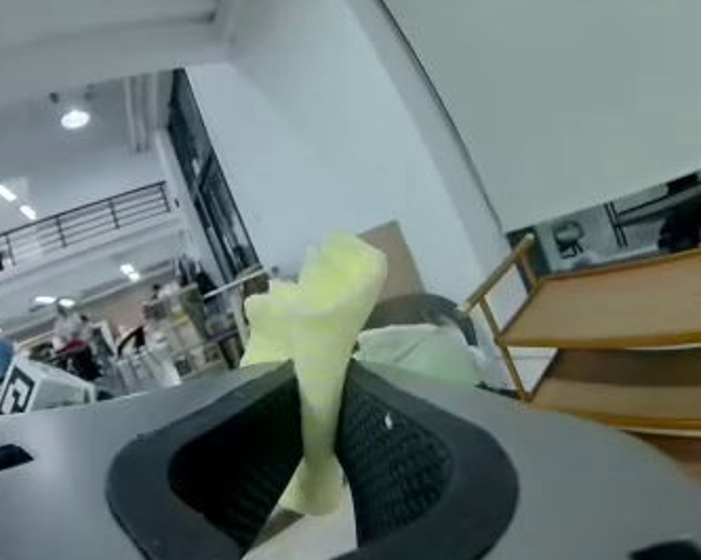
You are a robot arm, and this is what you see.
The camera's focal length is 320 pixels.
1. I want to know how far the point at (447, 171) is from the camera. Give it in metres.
1.185 m.
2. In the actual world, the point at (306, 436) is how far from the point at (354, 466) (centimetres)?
1.9 cm.
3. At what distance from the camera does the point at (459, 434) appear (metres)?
0.074 m.
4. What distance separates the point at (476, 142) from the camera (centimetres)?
118.6 cm.
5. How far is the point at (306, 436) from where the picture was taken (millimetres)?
109 mm.
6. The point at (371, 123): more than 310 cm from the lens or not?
No.
